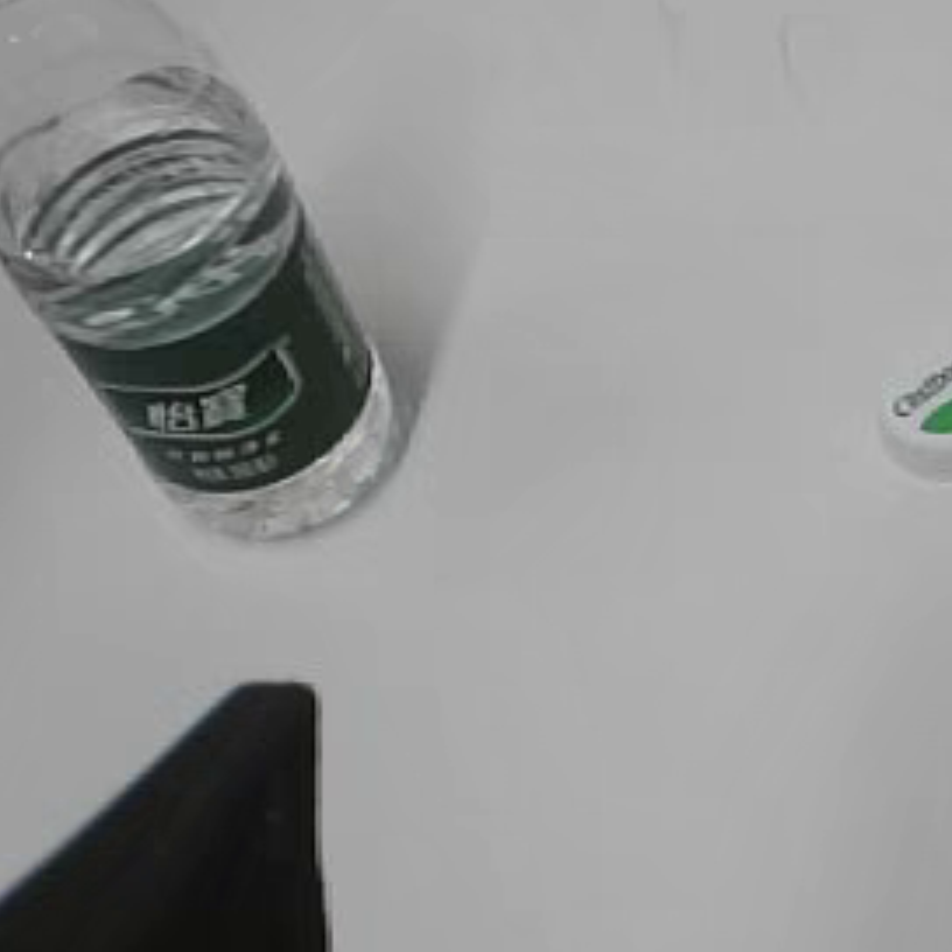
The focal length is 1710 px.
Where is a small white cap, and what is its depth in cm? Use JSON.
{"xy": [950, 411], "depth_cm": 38.9}
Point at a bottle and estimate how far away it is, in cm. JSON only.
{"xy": [134, 194], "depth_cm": 32.4}
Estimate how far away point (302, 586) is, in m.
0.398
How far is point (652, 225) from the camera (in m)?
0.453
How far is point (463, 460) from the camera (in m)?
0.414
